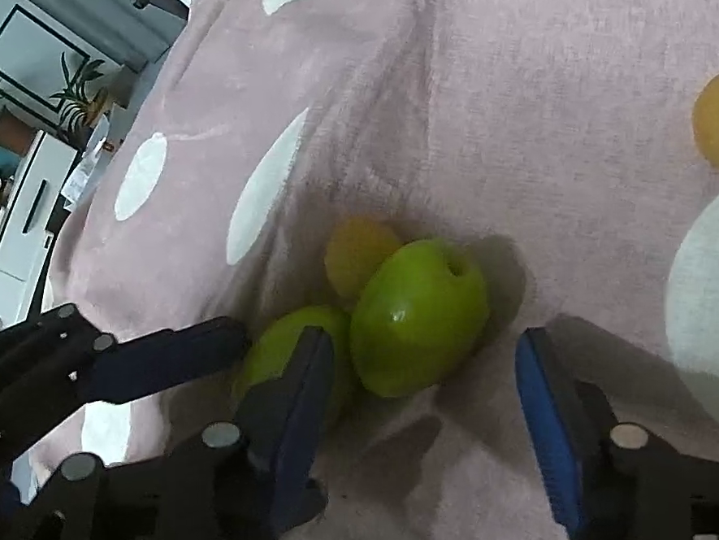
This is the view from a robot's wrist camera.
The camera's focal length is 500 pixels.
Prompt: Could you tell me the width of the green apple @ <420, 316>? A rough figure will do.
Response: 45 millimetres

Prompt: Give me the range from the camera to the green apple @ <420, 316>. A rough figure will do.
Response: 121 millimetres

